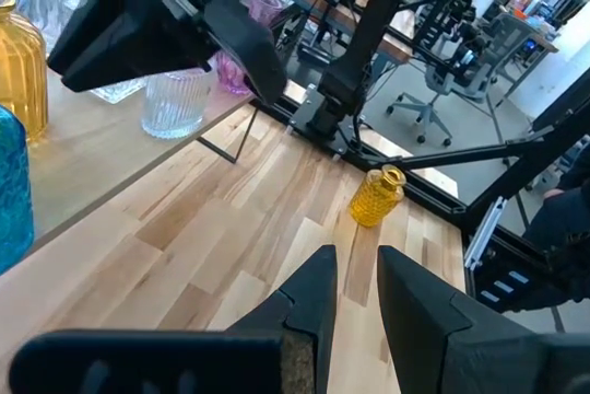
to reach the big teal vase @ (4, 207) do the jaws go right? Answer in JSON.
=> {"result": false}
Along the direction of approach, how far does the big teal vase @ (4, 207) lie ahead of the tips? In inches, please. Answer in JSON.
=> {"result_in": 2.6}
